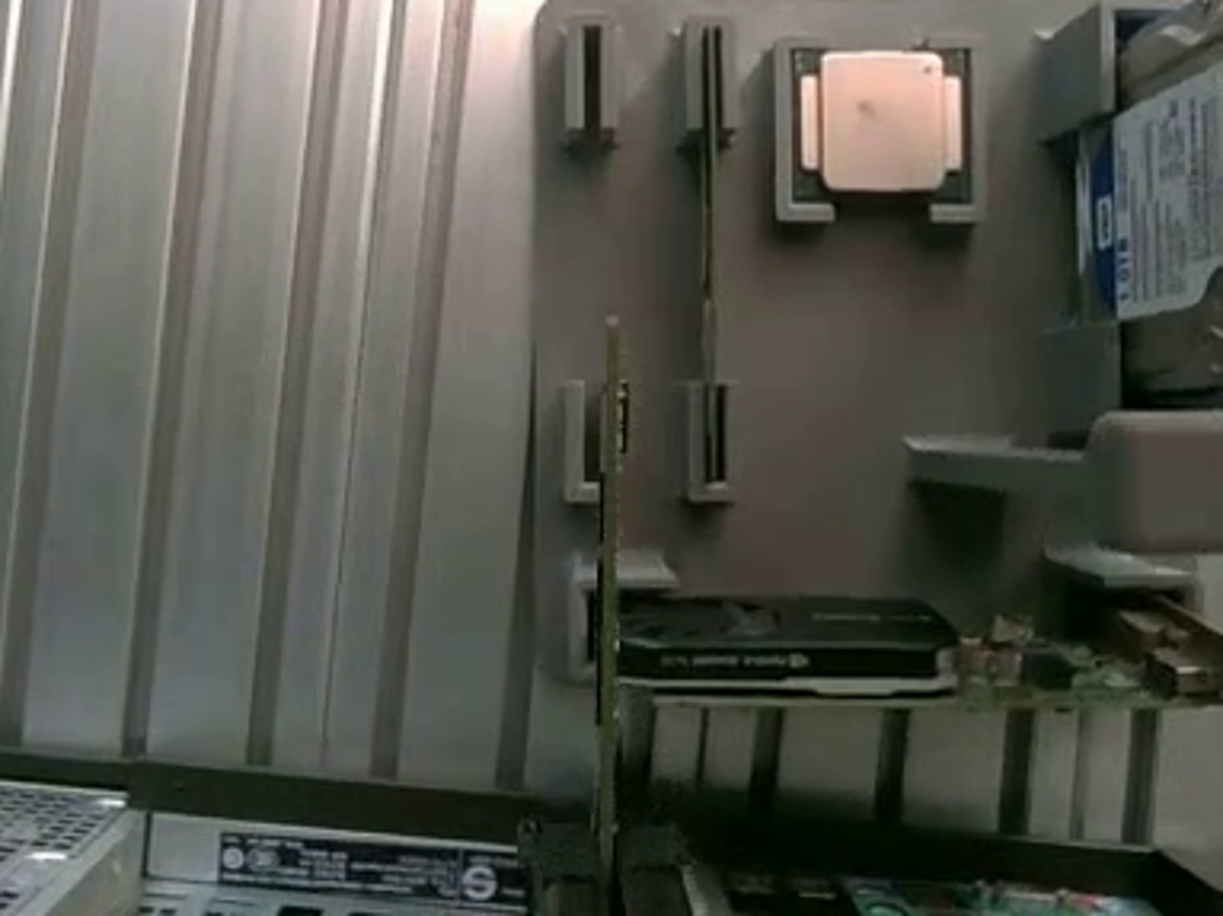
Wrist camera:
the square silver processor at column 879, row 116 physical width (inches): 1.9
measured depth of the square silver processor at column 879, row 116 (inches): 15.1
